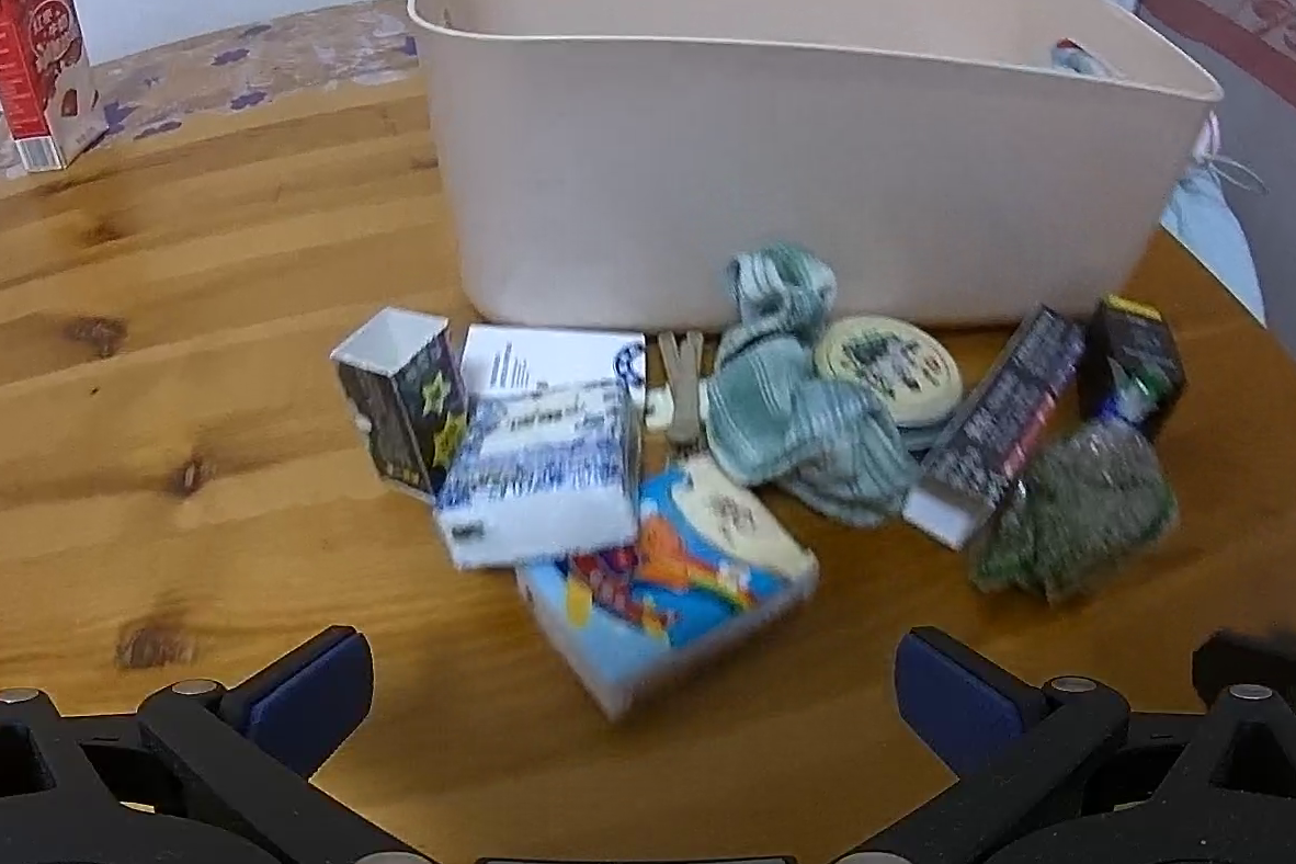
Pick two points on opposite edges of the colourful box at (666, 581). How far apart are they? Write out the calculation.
Actual size ≈ 6.6 cm
Edges: (563, 656), (768, 509)
Size in pixels = √((768 - 563)² + (656 - 509)²) = 252 px
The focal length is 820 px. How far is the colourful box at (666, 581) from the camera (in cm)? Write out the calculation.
Depth = focal length · actual size / size in pixels = 820 · 6.6 / 252 = 21.5 cm
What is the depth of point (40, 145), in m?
0.384
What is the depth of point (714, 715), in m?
0.198
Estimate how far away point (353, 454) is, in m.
0.252
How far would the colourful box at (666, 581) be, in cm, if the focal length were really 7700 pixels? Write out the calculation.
Depth = focal length · actual size / size in pixels = 7700 · 6.6 / 252 = 201.7 cm
